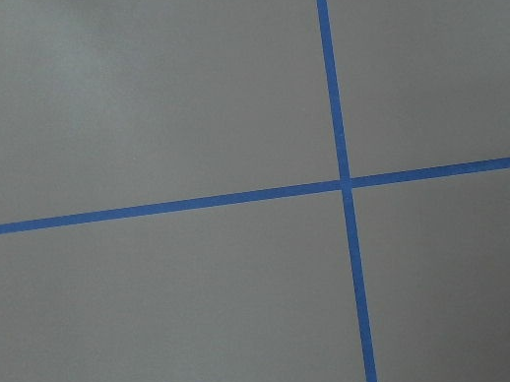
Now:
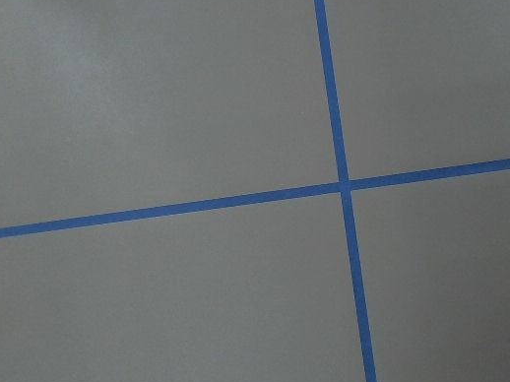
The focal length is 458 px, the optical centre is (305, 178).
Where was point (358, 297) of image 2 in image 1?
[359, 295]
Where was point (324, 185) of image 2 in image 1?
[325, 183]
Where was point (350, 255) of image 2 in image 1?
[351, 253]
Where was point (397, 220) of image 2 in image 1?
[398, 218]
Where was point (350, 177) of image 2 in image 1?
[351, 175]
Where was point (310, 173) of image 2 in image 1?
[311, 171]
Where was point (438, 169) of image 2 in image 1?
[440, 167]
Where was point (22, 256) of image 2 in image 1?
[21, 252]
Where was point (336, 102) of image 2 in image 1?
[337, 100]
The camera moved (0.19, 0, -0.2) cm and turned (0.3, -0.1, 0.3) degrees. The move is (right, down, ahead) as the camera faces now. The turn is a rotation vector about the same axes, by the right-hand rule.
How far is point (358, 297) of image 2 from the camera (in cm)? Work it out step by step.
Same point in image 1: (359, 295)
Lens distortion: small
Without the rotation = (359, 295) rotated by (-0.3, 0.1, -0.3) degrees = (361, 297)
Disparity in x = 361 - 358 = 3 px, too small to triangulate
Depth by eye ≈ 43.5 cm
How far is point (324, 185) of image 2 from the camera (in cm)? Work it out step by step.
Same point in image 1: (325, 183)
Lens distortion: small
Without the rotation = (325, 183) rotated by (-0.3, 0.1, -0.3) degrees = (326, 185)
Disparity in x = 326 - 324 = 2 px, too small to triangulate
Depth by eye ≈ 44.6 cm
